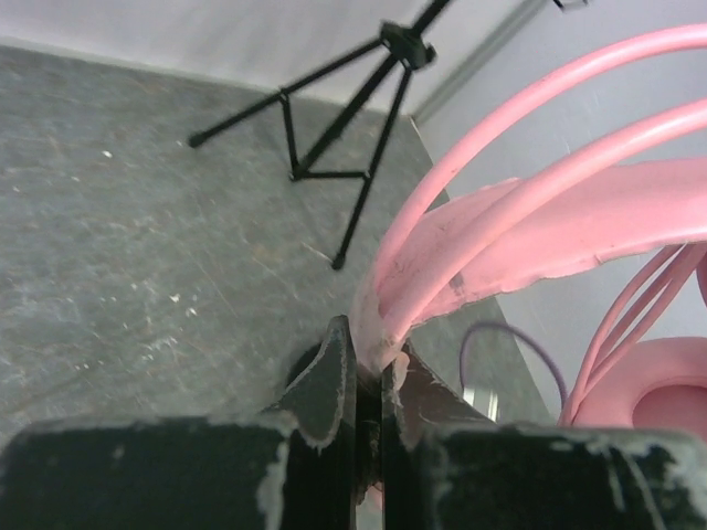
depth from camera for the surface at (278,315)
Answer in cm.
63.5 centimeters.
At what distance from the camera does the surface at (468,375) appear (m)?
That's 0.786 meters.
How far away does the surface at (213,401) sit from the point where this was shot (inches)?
About 21.2 inches.
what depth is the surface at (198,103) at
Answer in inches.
About 28.4 inches from the camera.
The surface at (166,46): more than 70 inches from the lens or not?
No
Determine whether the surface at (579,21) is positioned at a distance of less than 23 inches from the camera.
No
